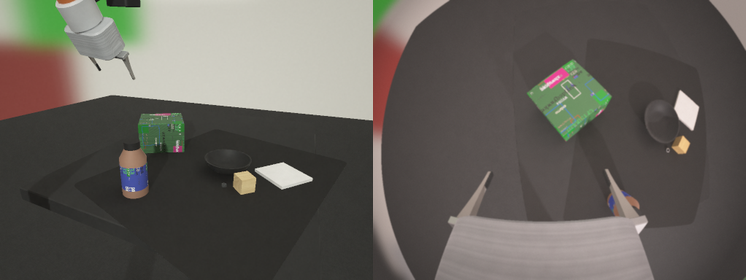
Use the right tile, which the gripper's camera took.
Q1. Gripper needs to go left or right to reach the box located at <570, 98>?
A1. right

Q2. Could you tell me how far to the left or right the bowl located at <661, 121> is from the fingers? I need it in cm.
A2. right: 27.4 centimeters

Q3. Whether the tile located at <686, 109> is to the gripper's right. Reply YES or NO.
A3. YES

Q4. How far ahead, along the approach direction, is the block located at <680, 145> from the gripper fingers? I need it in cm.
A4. 12.8 centimeters

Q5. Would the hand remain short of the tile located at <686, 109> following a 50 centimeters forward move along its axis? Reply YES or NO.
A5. NO

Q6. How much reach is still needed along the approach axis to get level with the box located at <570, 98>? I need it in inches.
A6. 6.6 inches

